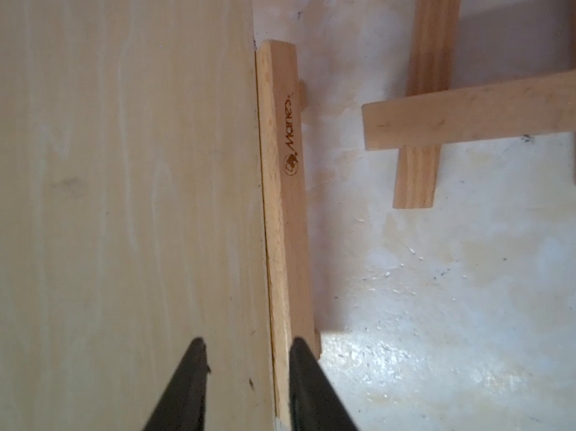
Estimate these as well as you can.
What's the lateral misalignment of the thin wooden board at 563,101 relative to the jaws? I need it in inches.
right 4.5
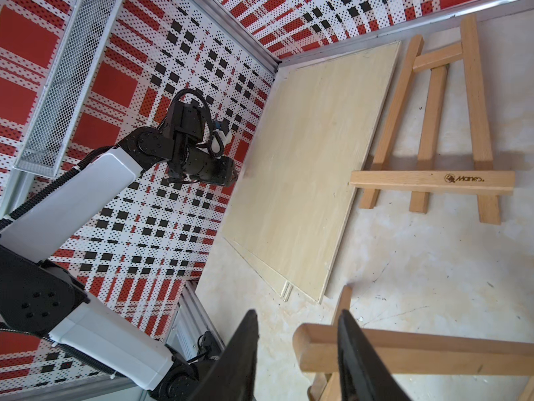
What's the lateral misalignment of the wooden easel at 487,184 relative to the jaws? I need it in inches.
right 8.3
